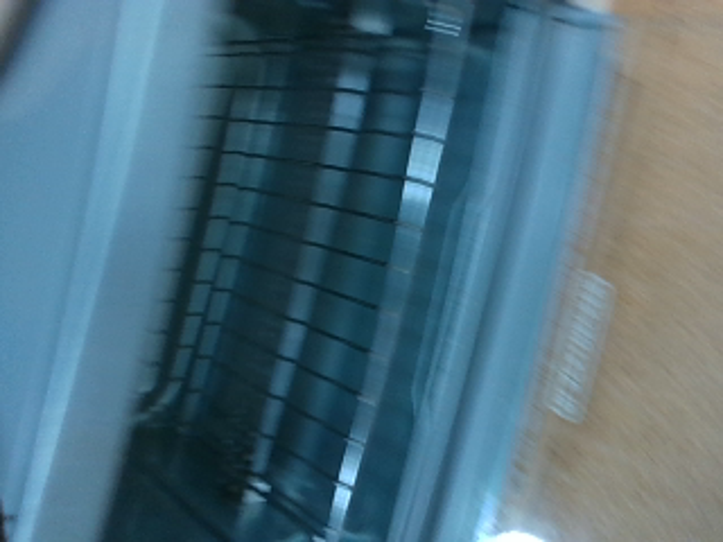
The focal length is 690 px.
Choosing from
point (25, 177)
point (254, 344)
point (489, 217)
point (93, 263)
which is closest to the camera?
point (93, 263)

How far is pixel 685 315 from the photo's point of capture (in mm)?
331

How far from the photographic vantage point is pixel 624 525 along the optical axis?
332mm

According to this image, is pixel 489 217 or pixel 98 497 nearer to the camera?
pixel 98 497

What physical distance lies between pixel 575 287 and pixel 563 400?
1.94 inches

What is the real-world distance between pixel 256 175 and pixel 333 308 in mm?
114

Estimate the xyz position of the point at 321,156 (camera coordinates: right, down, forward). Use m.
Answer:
(-0.030, -0.066, 0.402)

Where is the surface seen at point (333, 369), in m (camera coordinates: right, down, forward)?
(-0.022, 0.054, 0.374)

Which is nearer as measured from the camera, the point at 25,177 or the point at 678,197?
the point at 25,177

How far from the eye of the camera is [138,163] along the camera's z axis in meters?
0.217

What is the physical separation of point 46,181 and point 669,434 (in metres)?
0.288

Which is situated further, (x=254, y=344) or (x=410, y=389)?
(x=254, y=344)

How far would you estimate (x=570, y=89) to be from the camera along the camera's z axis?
31.4cm

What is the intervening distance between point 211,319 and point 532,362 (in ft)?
0.750

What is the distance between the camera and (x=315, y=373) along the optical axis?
38.4cm

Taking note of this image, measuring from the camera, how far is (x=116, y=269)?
0.717ft

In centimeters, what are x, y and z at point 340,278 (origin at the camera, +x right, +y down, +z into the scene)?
(-1.8, 0.5, 38.0)

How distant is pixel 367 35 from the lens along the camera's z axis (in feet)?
1.239

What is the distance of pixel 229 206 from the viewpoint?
1.488 feet

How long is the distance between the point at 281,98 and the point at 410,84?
0.104 metres

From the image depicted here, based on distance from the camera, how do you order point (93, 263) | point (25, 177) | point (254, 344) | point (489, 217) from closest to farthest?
point (93, 263) → point (25, 177) → point (489, 217) → point (254, 344)

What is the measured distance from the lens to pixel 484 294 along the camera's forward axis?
1.031 ft

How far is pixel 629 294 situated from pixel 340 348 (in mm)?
152
